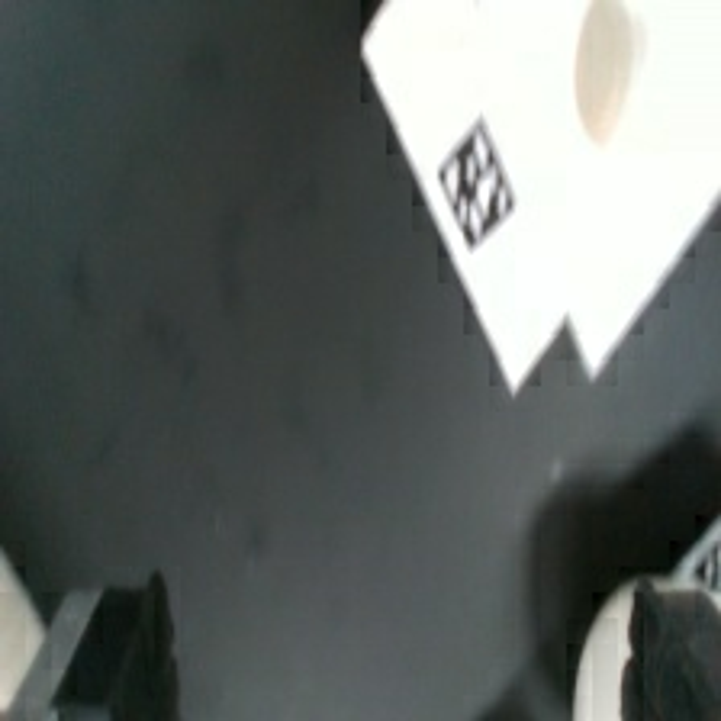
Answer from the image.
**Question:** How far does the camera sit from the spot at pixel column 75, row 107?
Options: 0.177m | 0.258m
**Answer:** 0.177m

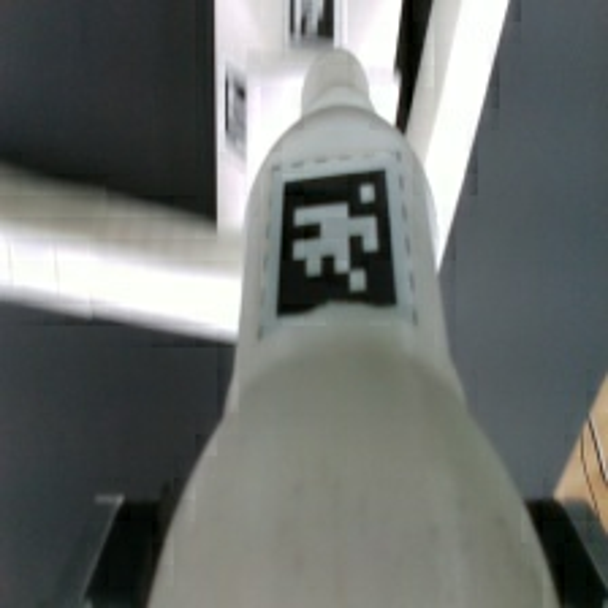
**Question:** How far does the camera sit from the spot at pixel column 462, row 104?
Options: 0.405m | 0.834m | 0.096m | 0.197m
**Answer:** 0.197m

